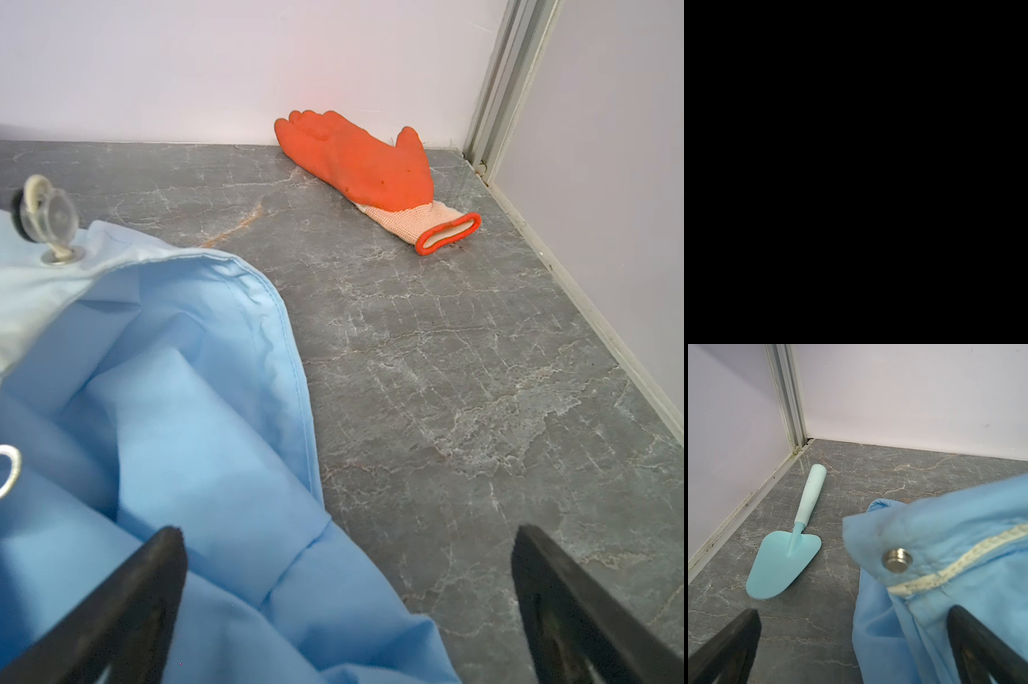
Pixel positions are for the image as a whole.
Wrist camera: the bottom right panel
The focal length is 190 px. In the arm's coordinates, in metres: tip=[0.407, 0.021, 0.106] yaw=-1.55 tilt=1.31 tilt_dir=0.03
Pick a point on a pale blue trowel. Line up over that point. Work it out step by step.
Pale blue trowel: pixel (786, 543)
Going straight down, the gripper lands at: (851, 669)
Gap right in the picture ≈ -0.079 m
Gap up in the picture ≈ 0.118 m
Picture right, in the arm's axes = (cos(yaw), sin(yaw)) = (cos(-1.55), sin(-1.55)) = (0.021, -1.000)
Picture up, in the arm's axes = (-sin(yaw), cos(yaw)) = (1.000, 0.021)
Move = gap right × picture right + gap up × picture up = -0.079 × (0.021, -1.000) + 0.118 × (1.000, 0.021) = (0.116, 0.081) m
Goal = tip + move = (0.407, 0.021) + (0.116, 0.081) = (0.523, 0.102) m
Distance to move = √(0.116² + 0.081²) = 0.141 m
Lined up before moving (within 0.02 m)? 0.141 ≥ 0.02, so no
